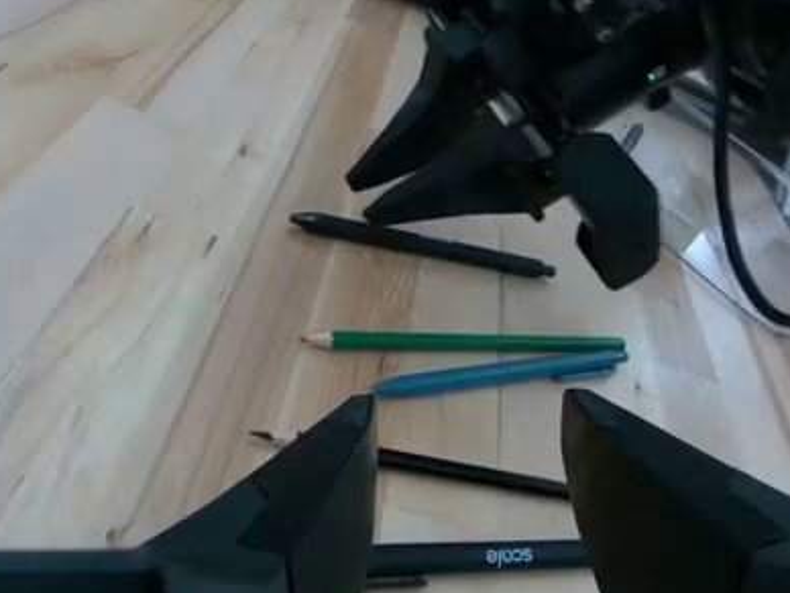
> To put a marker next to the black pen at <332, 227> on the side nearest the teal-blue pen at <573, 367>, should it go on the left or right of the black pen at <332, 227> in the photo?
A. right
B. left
A
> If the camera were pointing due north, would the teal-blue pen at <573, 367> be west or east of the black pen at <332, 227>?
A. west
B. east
B
